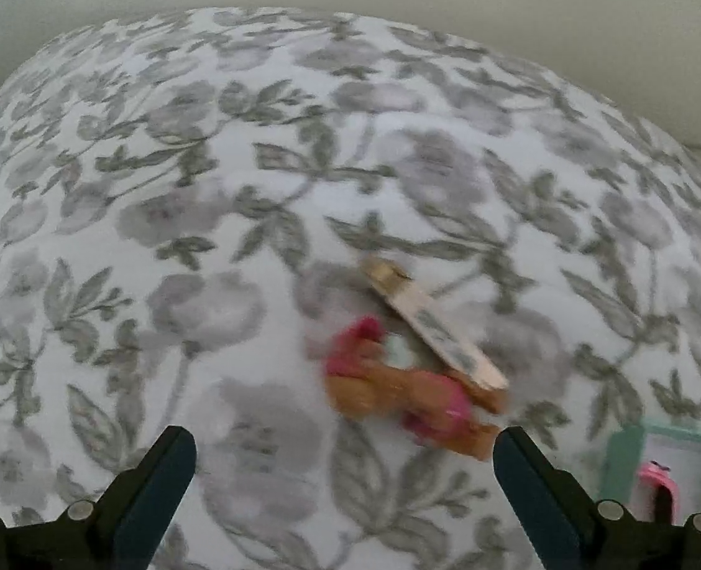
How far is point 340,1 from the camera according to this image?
336 mm

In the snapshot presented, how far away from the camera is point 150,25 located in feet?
1.187

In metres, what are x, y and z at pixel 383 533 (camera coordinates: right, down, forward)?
(0.015, 0.109, 0.143)

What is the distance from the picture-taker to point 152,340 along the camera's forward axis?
183 millimetres

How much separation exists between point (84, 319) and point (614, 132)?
42.3cm

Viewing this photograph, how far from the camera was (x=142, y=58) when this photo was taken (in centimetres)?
31.8

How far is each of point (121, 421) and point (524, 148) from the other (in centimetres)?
30.3

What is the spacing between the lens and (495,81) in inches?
10.85

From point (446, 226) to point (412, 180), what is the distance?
38 mm

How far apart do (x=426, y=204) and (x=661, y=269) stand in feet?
0.566

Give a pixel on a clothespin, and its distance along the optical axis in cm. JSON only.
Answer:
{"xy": [436, 333], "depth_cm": 16.4}

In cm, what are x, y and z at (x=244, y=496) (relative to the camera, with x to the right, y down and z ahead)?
(-4.8, 9.5, 15.0)

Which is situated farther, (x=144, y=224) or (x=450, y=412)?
(x=144, y=224)

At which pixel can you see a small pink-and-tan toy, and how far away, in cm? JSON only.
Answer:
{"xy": [394, 394], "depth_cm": 13.9}

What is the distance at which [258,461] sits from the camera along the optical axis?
157mm

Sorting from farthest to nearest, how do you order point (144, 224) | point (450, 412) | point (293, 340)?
point (144, 224) → point (293, 340) → point (450, 412)

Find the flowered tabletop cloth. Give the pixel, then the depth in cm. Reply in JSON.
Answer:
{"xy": [94, 270], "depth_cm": 20.2}

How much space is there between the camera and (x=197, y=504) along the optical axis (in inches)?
5.79

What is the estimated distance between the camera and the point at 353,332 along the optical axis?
0.493ft

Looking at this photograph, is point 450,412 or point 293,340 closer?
point 450,412
